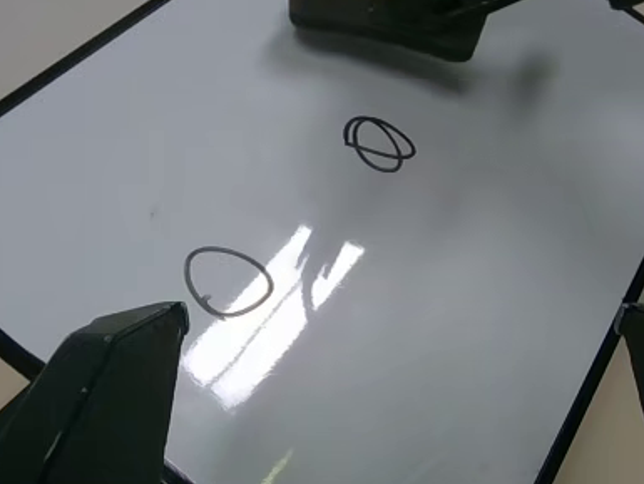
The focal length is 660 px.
- does point <178, 164> sit further than 35 cm away from the lens
Yes or no?
= no
- What distance separates point <390, 273> from the camera in centimeters? Digits only.
= 20.8
- Which object lies further away from the lens, point <514, 260> or point <149, 272>?
= point <514, 260>
- Given 10 cm, is point <420, 283> nearer the camera than that? Yes or no?
= no
- Are the camera and point <407, 131> separated by more than 10 cm? Yes or no?
= yes
- Estimate the camera's range to point <221, 159>. [centimeters] Digits only.
= 21.1
- If you stretched a string from point <178, 164> straight to point <514, 260>, how long would it be in centimeters? Digits only.
= 11.4
